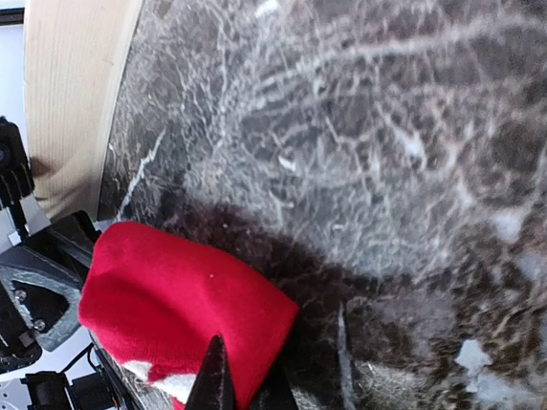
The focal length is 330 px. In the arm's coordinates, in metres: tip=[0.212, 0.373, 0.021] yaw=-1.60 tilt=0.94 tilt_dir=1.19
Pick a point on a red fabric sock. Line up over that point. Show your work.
Red fabric sock: at (163, 292)
Where the gripper would land: (282, 321)
Gap right in the image ~ -0.027 m
Gap up in the image ~ 0.005 m
Image right, in the arm's axes = (cos(yaw), sin(yaw)) = (cos(-1.60), sin(-1.60)) = (-0.029, -1.000)
Image up, in the arm's axes = (-sin(yaw), cos(yaw)) = (1.000, -0.029)
Move = gap right * image right + gap up * image up = -0.027 * (-0.029, -1.000) + 0.005 * (1.000, -0.029) = (0.006, 0.027) m
Target = tip + move = (0.212, 0.373) + (0.006, 0.027) = (0.218, 0.400) m
Distance to move = sqrt(0.006**2 + 0.027**2) = 0.028 m
Already lined up (within 0.02 m)? 0.028 >= 0.02, so no
